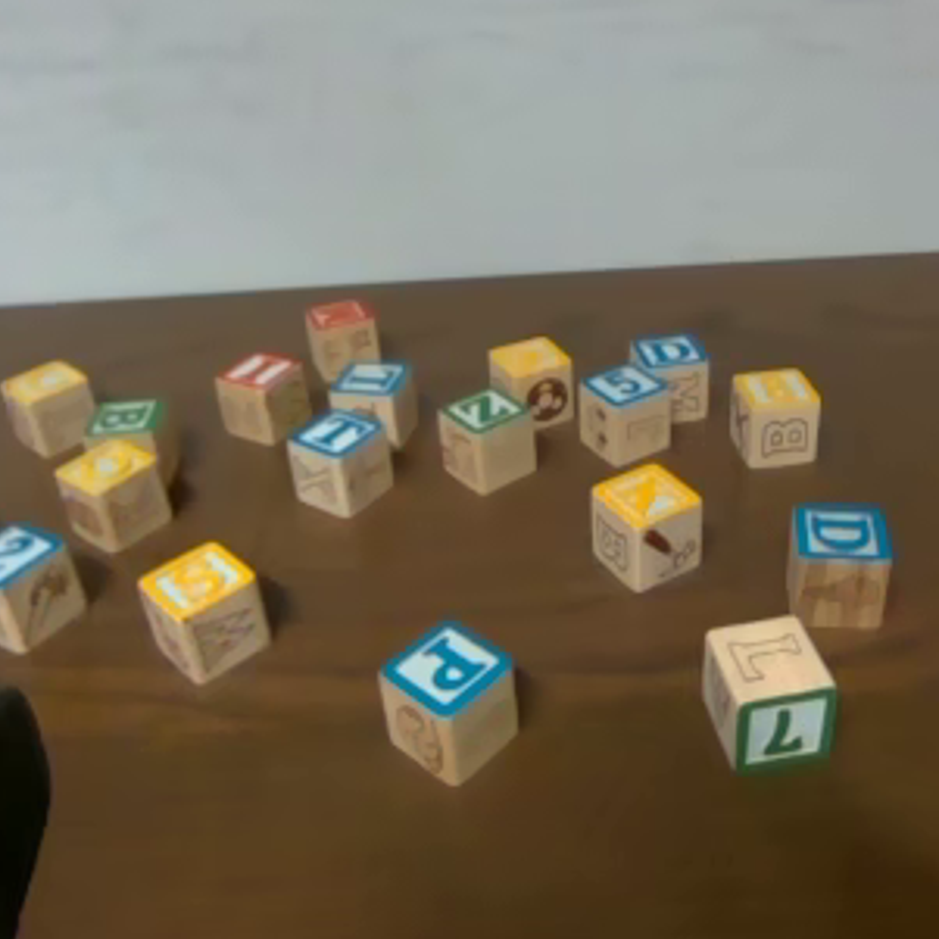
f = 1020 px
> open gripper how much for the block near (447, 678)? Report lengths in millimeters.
41 mm.
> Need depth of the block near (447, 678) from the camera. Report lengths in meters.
0.295 m.
